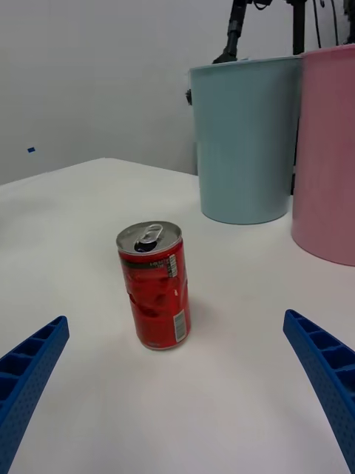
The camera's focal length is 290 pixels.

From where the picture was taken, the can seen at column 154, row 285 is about 222 millimetres away.
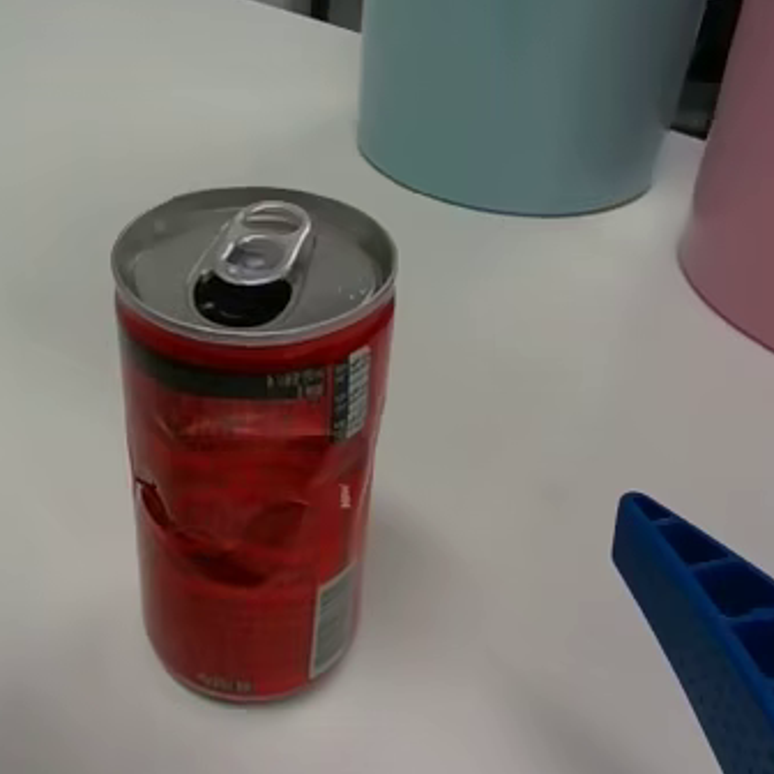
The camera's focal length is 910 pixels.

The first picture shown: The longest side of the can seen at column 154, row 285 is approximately 112 millimetres.
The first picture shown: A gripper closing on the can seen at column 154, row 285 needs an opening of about 50 millimetres.
